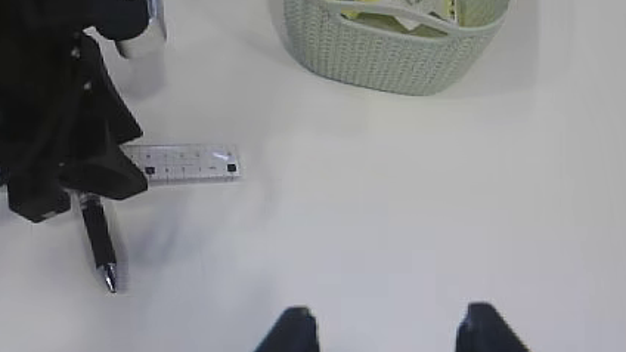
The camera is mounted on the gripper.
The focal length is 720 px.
### How far are the fingers' ends from the pen (centimetres)? Round it. Leave out the unit.
35

